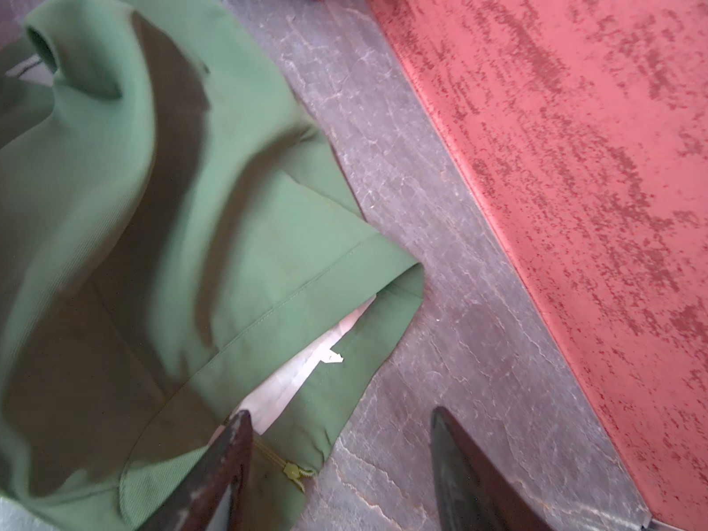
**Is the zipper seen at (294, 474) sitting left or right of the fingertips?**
left

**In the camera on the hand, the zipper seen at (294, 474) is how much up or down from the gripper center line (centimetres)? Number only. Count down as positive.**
13.9

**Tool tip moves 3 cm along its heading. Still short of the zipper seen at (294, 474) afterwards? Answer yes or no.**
Yes

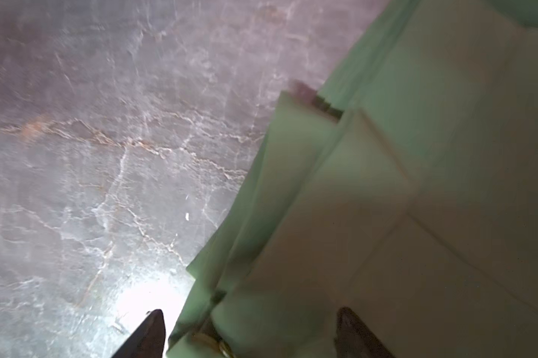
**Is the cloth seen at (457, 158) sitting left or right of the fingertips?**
right

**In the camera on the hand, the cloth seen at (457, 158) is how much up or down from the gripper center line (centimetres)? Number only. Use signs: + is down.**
-5.1

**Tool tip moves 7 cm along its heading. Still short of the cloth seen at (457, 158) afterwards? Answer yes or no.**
No

